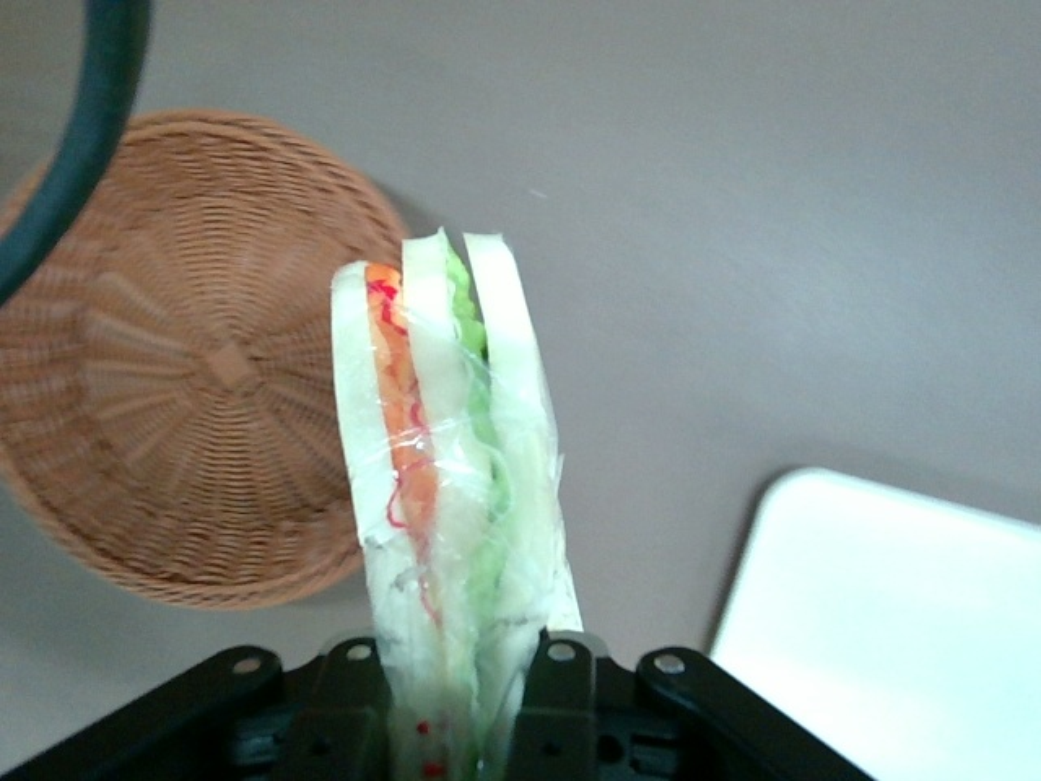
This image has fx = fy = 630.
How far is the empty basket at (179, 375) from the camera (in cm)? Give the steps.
Real span ≈ 28.9 cm
Edge pixels: (157, 599), (226, 114)
Apparent span = √((226 - 157)² + (599 - 114)²) = 490 px
Depth = focal length × real span / apparent span = 630 × 28.9 / 490 = 37.2 cm
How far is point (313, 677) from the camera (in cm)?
11.0
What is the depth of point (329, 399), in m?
0.40
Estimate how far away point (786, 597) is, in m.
0.41
